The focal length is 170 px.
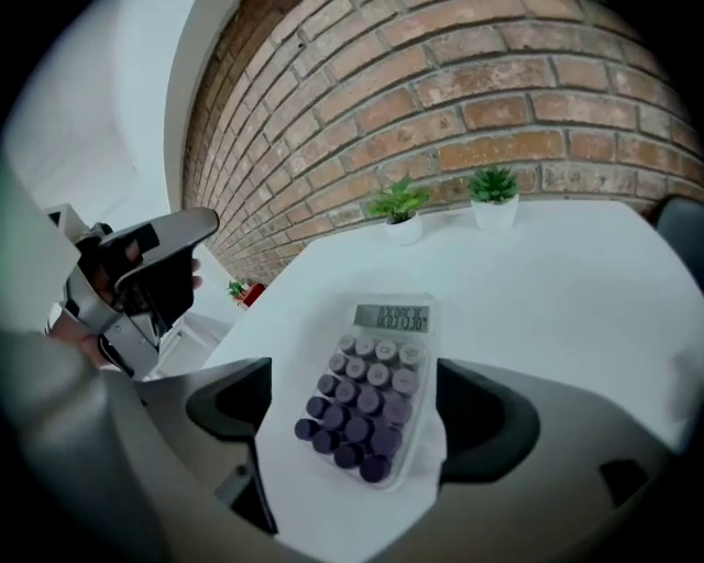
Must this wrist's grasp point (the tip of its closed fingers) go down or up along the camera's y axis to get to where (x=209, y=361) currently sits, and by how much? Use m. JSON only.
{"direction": "down", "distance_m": 0.127}

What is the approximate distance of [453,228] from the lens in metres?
0.239

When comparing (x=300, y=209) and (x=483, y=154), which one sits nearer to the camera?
(x=483, y=154)

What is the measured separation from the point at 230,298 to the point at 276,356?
1.984m

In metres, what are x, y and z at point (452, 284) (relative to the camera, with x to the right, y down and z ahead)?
(0.111, 0.005, 0.168)

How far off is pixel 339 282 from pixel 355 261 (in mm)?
54

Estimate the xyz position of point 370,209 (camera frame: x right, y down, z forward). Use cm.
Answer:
(2.7, -10.8, 24.5)

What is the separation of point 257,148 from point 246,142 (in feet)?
0.175

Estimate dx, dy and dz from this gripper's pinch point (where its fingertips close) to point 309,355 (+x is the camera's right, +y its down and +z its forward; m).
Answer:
(-0.046, 0.040, 0.083)

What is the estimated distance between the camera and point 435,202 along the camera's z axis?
0.957ft

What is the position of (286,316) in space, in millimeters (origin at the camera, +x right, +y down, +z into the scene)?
(-116, 64, 275)

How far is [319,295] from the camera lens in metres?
0.276

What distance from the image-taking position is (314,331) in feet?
0.714

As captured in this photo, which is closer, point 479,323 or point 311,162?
point 479,323

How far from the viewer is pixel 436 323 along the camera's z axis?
14.6 cm

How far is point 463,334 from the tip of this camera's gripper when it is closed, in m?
0.105

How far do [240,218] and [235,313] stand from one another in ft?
5.143

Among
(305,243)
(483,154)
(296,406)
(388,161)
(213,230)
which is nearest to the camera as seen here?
(213,230)

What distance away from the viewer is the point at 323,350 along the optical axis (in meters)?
0.186

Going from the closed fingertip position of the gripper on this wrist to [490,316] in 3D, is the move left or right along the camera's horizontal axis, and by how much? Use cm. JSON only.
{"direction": "right", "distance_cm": 13.0}

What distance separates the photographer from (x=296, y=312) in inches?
10.54

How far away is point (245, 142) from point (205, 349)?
7.132 ft

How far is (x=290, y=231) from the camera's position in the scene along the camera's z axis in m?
0.568

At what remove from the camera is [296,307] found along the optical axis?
281mm

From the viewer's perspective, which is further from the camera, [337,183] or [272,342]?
[337,183]

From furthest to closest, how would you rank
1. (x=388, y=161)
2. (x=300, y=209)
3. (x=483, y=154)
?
(x=300, y=209) > (x=388, y=161) > (x=483, y=154)
